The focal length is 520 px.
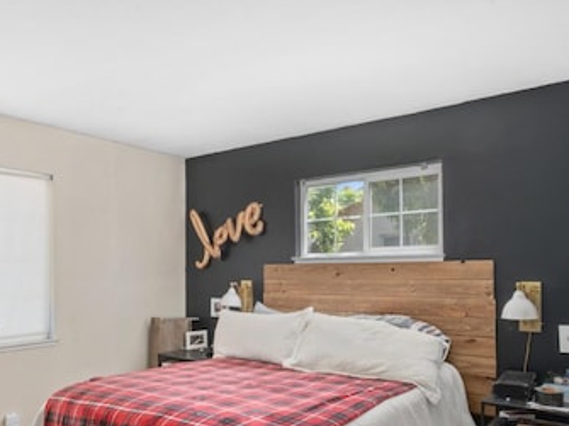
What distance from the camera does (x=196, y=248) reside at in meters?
4.71

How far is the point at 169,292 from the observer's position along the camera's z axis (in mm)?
4575

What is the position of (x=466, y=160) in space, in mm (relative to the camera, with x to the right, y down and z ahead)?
(1128, -314, 3376)

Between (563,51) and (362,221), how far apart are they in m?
1.63

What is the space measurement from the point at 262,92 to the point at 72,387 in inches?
77.3

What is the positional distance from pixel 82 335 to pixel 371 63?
110 inches

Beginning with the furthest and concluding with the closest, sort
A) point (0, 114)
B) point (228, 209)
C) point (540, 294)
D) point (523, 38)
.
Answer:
point (228, 209), point (0, 114), point (540, 294), point (523, 38)

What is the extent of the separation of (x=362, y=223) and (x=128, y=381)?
2.01 m

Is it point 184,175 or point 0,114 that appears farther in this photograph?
point 184,175

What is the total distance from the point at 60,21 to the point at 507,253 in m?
2.64

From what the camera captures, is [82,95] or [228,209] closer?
[82,95]

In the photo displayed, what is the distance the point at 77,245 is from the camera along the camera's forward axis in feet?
12.8

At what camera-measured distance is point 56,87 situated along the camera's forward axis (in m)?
3.06

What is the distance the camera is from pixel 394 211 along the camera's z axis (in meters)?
3.72

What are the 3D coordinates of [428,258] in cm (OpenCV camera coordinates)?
(94, 31, 344)

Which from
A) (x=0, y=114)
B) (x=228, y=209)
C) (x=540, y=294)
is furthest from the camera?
(x=228, y=209)

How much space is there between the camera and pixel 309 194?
415 centimetres

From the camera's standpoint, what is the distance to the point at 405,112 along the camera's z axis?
3632mm

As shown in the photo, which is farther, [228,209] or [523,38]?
[228,209]

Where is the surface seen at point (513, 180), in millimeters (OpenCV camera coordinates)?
(1350, -177, 3193)

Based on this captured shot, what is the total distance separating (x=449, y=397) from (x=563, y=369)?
2.15 feet

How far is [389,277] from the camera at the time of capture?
3.54 meters

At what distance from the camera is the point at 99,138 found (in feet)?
13.6
